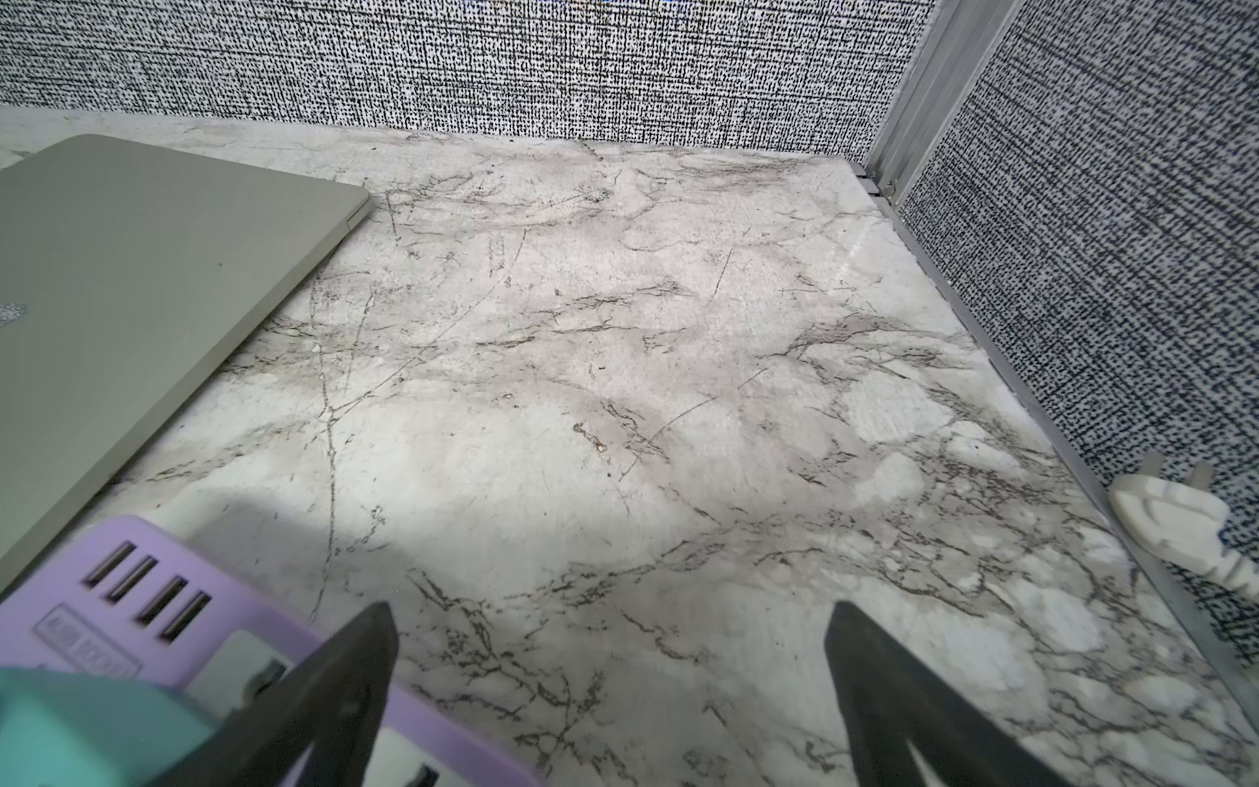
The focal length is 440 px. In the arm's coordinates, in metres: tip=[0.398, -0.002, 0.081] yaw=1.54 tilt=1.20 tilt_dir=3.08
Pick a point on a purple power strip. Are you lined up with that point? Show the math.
Purple power strip: pixel (102, 648)
Where the gripper would land if lowered vertically: (601, 694)
Offset right in the image ≈ -0.137 m
Offset up in the image ≈ 0.002 m
Image right, in the arm's axes = (cos(yaw), sin(yaw)) = (cos(1.54), sin(1.54)) = (0.031, 1.000)
Image up, in the arm's axes = (-sin(yaw), cos(yaw)) = (-1.000, 0.031)
Move = offset right × image right + offset up × image up = -0.137 × (0.031, 1.000) + 0.002 × (-1.000, 0.031) = (-0.006, -0.137) m
New position = tip + move = (0.398, -0.002) + (-0.006, -0.137) = (0.392, -0.139) m
Distance to move = √((-0.006)² + (-0.137)²) = 0.137 m
Lined up (within 0.02 m)? 0.137 ≥ 0.02, so no
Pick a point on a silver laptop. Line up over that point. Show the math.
Silver laptop: pixel (155, 244)
Where the gripper would land if lowered vertically: (601, 694)
Offset right in the image ≈ -0.253 m
Offset up in the image ≈ 0.184 m
Image right, in the arm's axes = (cos(yaw), sin(yaw)) = (cos(1.54), sin(1.54)) = (0.031, 1.000)
Image up, in the arm's axes = (-sin(yaw), cos(yaw)) = (-1.000, 0.031)
Move = offset right × image right + offset up × image up = -0.253 × (0.031, 1.000) + 0.184 × (-1.000, 0.031) = (-0.192, -0.247) m
New position = tip + move = (0.398, -0.002) + (-0.192, -0.247) = (0.206, -0.249) m
Distance to move = √((-0.192)² + (-0.247)²) = 0.313 m
Already lined up (within 0.02 m)? 0.313 ≥ 0.02, so no
